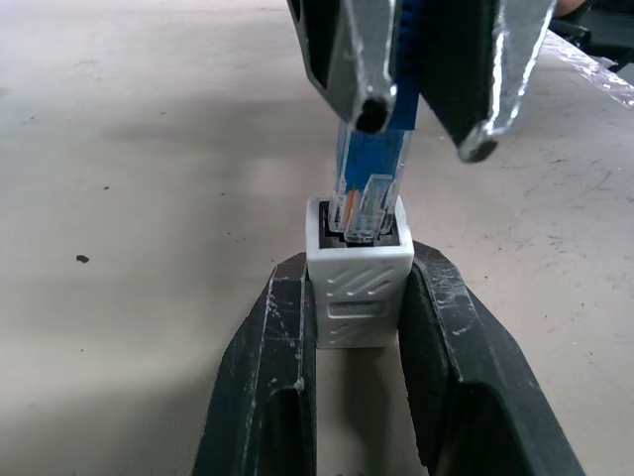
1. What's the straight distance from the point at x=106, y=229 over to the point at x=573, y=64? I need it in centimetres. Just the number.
25.4
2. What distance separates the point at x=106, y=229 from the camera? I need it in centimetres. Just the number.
11.6
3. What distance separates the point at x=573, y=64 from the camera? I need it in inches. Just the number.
8.7
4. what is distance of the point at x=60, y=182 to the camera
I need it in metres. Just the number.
0.130
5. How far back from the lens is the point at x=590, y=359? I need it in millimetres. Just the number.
90
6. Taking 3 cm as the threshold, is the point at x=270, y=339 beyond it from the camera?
Yes.
